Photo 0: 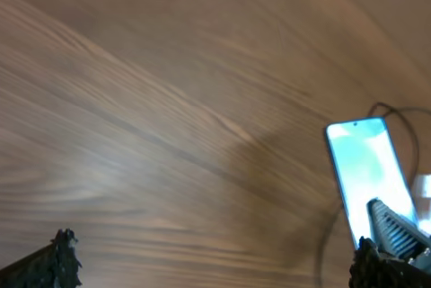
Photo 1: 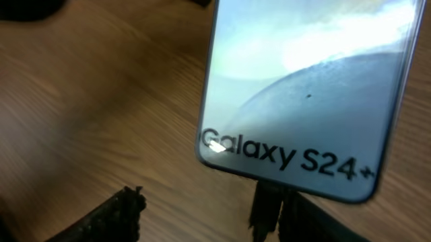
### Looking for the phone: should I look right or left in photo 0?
right

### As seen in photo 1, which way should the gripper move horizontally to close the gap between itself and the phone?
right

